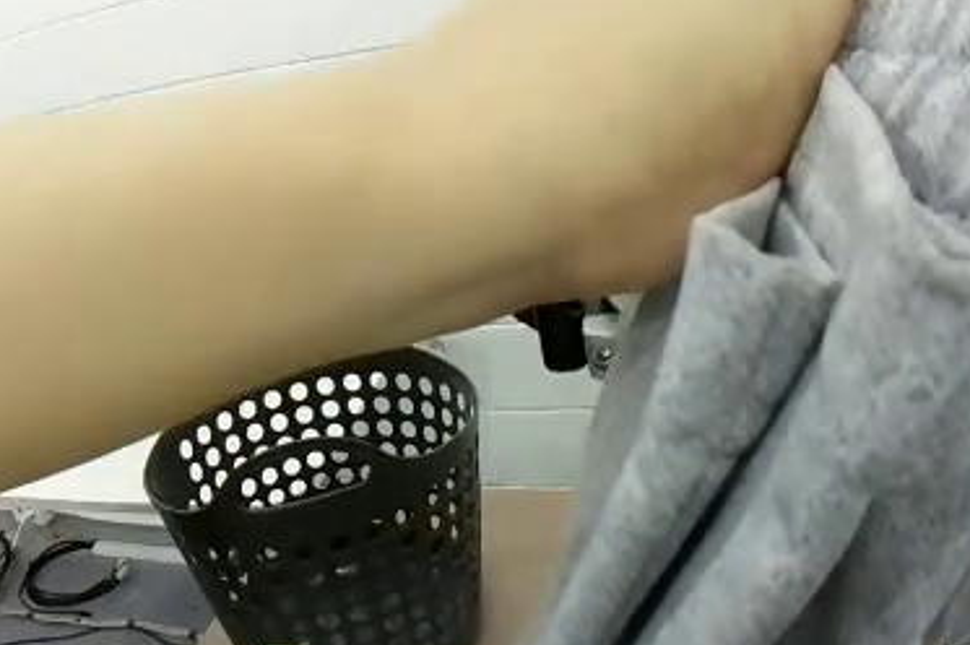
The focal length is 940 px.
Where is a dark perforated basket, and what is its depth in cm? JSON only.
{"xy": [318, 500], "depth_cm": 55.1}
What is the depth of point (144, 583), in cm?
230.4
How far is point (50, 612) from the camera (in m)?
2.231
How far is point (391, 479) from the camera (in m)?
0.567
